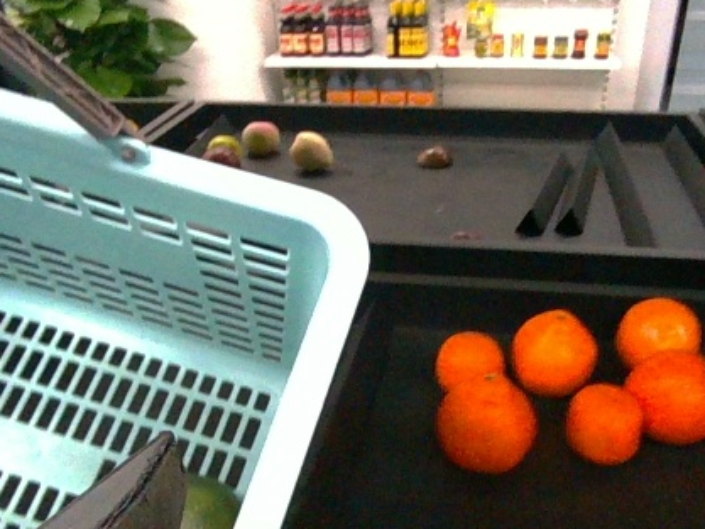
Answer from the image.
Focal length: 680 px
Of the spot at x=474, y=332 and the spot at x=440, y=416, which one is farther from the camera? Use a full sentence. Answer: Looking at the spot at x=440, y=416 and the spot at x=474, y=332, the one further back is the spot at x=474, y=332.
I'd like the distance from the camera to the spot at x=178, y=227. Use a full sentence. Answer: Measured from the camera, the spot at x=178, y=227 is 35.6 cm away.
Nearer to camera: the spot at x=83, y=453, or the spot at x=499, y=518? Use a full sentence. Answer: Weighing the spot at x=83, y=453 against the spot at x=499, y=518 for camera distance, the nearer is the spot at x=83, y=453.
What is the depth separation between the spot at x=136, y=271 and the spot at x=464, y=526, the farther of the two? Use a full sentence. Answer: The depth of the spot at x=464, y=526 minus the depth of the spot at x=136, y=271 comes out to 19.3 cm.
